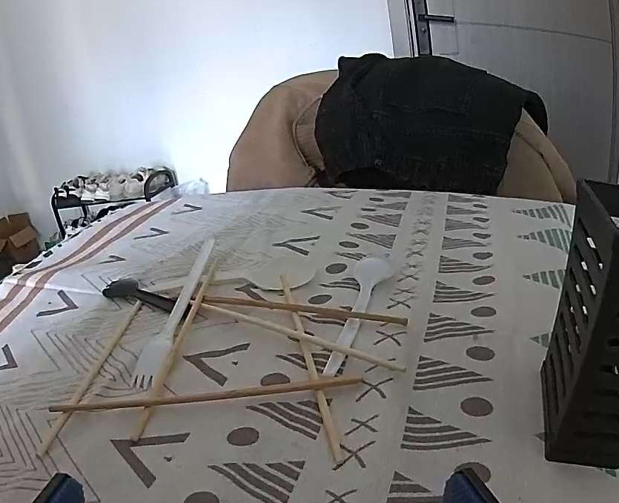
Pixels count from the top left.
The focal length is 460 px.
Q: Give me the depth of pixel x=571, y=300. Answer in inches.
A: 8.0 inches
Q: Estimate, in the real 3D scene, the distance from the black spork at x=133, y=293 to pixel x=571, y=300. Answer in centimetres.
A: 33.5 centimetres
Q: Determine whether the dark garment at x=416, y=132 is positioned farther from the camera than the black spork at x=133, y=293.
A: Yes
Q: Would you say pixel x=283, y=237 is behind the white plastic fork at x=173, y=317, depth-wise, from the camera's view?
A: Yes
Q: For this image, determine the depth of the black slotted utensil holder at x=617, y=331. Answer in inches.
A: 6.1 inches
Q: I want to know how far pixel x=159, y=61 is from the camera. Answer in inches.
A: 71.2 inches
